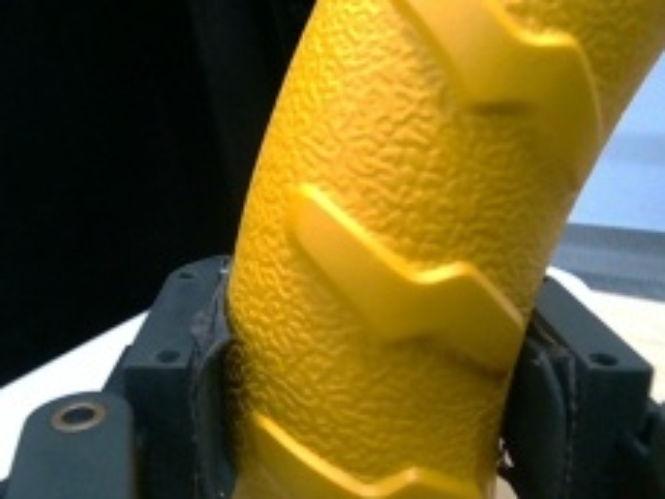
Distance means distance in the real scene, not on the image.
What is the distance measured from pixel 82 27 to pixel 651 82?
4.293 feet

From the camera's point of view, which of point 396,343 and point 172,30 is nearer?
point 396,343

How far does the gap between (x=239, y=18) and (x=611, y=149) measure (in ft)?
3.32

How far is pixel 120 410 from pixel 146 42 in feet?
4.79

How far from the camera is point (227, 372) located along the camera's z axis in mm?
83

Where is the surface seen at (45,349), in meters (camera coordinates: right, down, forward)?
(-0.635, 0.222, 1.351)

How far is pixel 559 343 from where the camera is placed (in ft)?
0.27

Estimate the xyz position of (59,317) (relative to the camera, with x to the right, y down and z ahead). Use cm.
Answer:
(-60.6, 15.2, 136.3)

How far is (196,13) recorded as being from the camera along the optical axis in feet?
4.80

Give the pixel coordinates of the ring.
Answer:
(416, 259)

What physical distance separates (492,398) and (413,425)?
1.1 centimetres

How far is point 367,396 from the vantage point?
0.07m

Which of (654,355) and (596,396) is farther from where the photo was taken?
(654,355)

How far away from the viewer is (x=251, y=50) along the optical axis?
159.6 cm

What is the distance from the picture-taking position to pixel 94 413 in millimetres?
71

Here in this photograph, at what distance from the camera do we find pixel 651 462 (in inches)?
2.88

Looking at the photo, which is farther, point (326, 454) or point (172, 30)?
point (172, 30)

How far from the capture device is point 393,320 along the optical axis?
71mm
